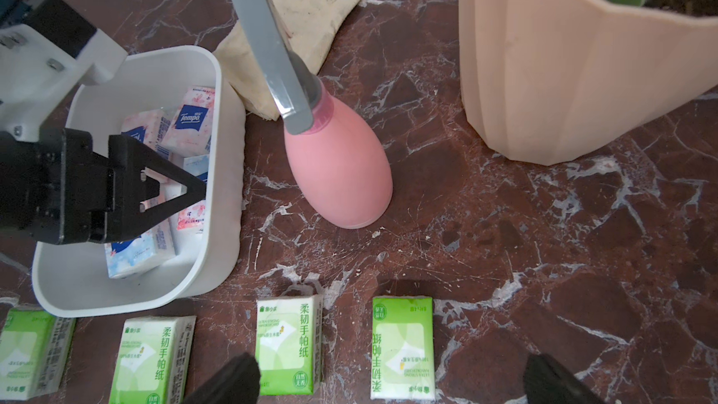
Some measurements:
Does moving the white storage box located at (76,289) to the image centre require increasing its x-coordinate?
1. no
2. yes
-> 2
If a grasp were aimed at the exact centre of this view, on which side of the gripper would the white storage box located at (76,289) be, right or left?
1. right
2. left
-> 2
